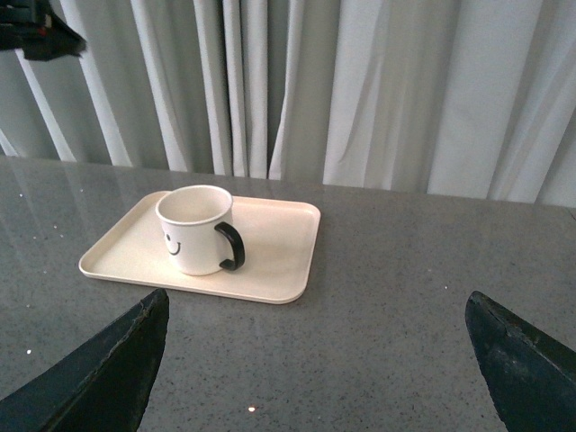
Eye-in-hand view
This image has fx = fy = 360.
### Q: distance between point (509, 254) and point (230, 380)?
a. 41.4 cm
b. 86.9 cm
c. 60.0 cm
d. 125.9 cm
a. 41.4 cm

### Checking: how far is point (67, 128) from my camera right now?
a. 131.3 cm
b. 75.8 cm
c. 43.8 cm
b. 75.8 cm

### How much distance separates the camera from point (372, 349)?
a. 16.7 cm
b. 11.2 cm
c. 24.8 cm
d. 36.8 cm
d. 36.8 cm

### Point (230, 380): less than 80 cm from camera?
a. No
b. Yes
b. Yes

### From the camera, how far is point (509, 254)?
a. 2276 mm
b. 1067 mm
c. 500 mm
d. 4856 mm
c. 500 mm

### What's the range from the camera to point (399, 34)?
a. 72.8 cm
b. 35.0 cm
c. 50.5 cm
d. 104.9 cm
c. 50.5 cm

